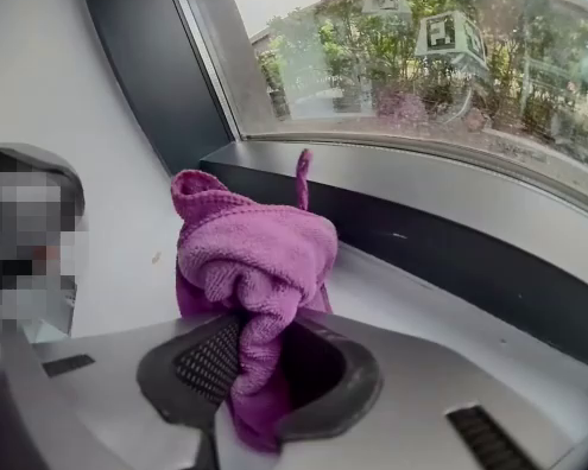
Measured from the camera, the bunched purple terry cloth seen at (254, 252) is 3.0 inches away.
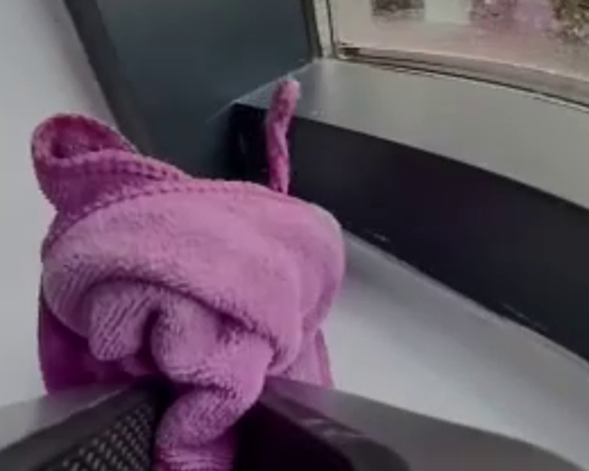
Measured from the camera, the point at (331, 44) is 7.4 inches away.
